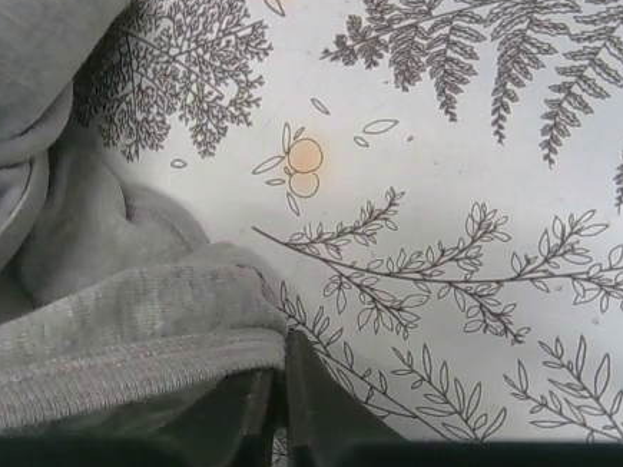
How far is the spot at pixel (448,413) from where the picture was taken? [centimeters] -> 14.2 centimeters
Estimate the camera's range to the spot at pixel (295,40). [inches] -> 6.3 inches
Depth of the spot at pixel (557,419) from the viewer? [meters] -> 0.134 meters
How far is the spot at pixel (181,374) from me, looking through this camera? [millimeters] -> 113 millimeters
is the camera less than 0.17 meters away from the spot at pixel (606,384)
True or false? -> True
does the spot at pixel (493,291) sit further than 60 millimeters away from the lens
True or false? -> True
